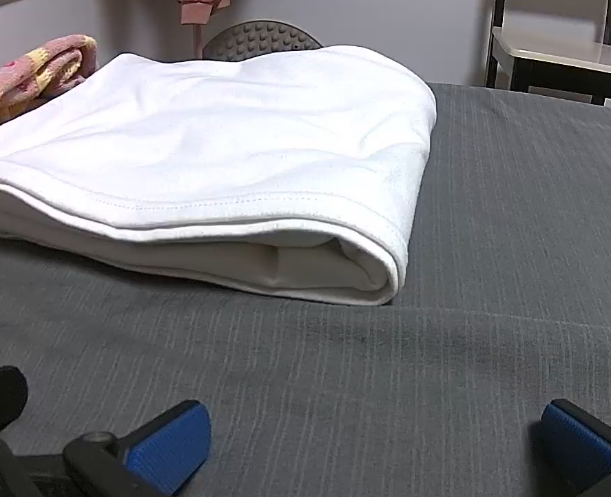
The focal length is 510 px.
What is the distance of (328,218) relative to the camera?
17.3 cm

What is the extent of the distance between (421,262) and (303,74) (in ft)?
0.449

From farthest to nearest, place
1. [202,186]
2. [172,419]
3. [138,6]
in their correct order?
[138,6]
[202,186]
[172,419]

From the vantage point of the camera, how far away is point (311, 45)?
1.458 meters

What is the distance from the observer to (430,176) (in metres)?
0.273

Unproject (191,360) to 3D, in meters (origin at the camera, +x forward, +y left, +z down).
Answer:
(0.166, 0.038, 0.037)

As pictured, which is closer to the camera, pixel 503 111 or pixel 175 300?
pixel 175 300

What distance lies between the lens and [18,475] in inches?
2.72

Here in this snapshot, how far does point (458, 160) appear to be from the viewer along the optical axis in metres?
0.290

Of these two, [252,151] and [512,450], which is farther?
[252,151]

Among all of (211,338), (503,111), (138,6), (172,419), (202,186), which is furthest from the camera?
(138,6)

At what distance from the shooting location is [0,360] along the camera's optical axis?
16.7cm

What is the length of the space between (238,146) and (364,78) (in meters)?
0.086

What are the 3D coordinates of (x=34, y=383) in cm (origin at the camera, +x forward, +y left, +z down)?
(15.8, 9.7, 4.5)

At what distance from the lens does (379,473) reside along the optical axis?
126mm

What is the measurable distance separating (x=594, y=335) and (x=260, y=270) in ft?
0.418

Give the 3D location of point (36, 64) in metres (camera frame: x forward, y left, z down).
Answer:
(0.268, 0.166, -0.113)

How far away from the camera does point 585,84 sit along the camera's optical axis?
929 mm

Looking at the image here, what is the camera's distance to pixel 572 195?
0.254 m

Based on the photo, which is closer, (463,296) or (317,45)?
(463,296)

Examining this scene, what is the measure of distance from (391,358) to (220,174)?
0.351 feet

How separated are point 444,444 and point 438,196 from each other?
0.490ft

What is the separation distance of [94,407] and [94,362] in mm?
20
